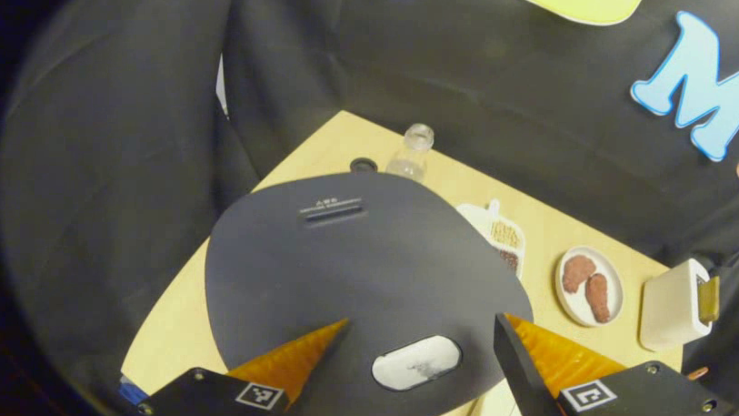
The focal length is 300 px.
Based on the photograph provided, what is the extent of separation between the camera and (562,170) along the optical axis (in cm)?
59.7

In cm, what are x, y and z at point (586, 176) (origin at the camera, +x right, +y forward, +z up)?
(53.6, 57.3, 8.8)

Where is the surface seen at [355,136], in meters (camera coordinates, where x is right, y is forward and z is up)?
(-0.037, 0.681, 0.192)

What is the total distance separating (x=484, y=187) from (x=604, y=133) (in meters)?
0.34

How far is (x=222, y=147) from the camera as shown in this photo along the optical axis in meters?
0.88

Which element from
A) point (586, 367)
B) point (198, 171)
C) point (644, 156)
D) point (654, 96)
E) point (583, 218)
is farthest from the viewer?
point (198, 171)

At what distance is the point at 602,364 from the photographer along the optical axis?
0.07 metres

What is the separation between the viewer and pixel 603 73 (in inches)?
14.92

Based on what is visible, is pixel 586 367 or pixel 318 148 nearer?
pixel 586 367

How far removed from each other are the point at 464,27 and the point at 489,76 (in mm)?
132

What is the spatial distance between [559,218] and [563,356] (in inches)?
26.85

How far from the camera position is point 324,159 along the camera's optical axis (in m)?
0.61

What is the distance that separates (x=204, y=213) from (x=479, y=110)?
3.018 ft

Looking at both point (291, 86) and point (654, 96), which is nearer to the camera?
point (654, 96)

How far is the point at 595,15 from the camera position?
29.7 centimetres

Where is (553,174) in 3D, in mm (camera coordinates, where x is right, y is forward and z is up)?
(455, 617, 94)

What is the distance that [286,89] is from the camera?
73.5cm

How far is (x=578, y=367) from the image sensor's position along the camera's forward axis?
0.08 m

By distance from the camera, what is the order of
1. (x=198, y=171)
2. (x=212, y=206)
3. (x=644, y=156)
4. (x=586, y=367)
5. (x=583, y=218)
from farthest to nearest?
(x=212, y=206) → (x=198, y=171) → (x=583, y=218) → (x=644, y=156) → (x=586, y=367)

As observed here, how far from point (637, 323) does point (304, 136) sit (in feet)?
3.63

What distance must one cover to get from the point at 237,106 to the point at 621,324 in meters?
1.30

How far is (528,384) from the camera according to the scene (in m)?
0.08

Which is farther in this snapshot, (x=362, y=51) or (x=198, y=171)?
(x=198, y=171)
